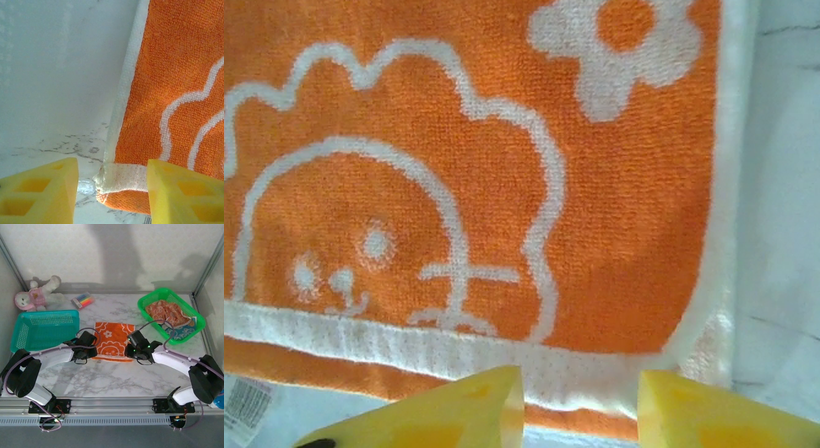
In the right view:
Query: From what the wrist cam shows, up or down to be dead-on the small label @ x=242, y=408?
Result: down
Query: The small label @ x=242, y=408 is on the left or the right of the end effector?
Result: left
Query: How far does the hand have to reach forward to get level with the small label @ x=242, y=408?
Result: 3 inches
